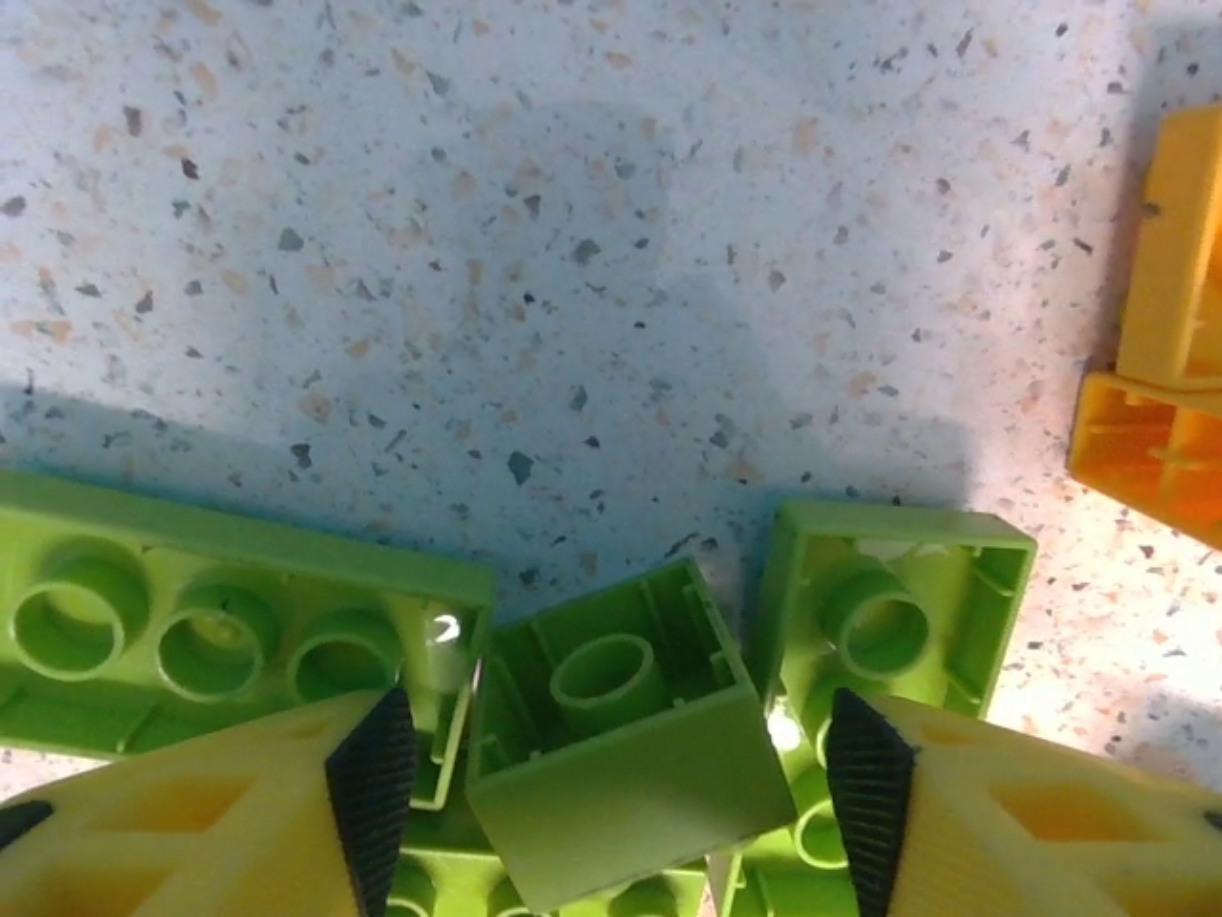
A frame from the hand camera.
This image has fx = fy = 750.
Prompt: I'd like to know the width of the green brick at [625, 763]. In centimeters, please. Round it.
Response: 3 centimetres

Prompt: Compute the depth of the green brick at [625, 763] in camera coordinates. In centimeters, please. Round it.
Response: 8 centimetres

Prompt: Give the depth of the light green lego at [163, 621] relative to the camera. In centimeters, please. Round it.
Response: 9 centimetres

